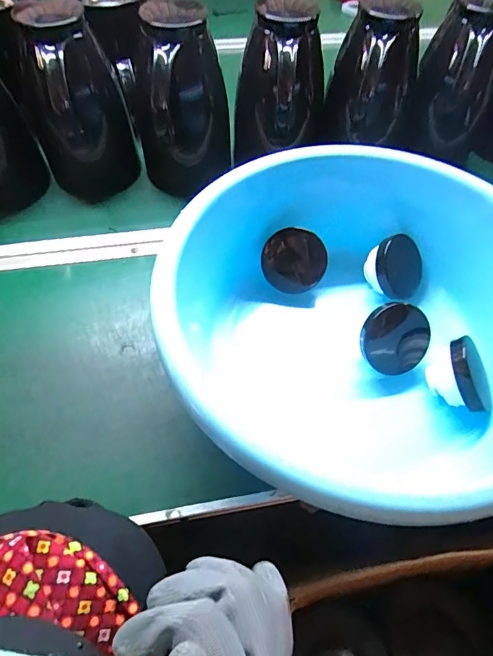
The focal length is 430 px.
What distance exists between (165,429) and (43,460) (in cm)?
11.8

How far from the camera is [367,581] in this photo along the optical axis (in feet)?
1.42

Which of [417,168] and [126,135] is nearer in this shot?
[417,168]

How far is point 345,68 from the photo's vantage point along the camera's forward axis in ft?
1.88

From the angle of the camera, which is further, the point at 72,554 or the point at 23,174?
the point at 23,174

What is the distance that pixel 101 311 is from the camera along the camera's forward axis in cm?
52.1

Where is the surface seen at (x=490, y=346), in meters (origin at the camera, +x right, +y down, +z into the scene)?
(0.271, 0.021, 0.475)

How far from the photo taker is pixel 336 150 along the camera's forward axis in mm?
479

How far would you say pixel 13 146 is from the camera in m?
0.63

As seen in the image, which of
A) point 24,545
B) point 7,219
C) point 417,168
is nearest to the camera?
point 24,545

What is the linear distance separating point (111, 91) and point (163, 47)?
143 millimetres

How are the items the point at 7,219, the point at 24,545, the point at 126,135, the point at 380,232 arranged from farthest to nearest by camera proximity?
the point at 126,135 > the point at 7,219 > the point at 380,232 > the point at 24,545

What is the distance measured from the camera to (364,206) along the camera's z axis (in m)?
0.51

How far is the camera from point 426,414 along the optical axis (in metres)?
0.45

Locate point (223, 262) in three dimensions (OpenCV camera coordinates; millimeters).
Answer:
(-26, -75, 495)

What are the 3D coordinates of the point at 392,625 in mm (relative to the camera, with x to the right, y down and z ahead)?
(158, 323, 463)

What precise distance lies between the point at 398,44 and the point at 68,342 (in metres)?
0.53

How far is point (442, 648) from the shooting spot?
18.00 inches

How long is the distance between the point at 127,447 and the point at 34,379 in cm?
13.6

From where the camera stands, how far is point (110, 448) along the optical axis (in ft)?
1.42

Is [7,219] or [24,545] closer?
[24,545]

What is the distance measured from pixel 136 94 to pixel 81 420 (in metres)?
0.44

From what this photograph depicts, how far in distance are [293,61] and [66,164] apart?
0.37m
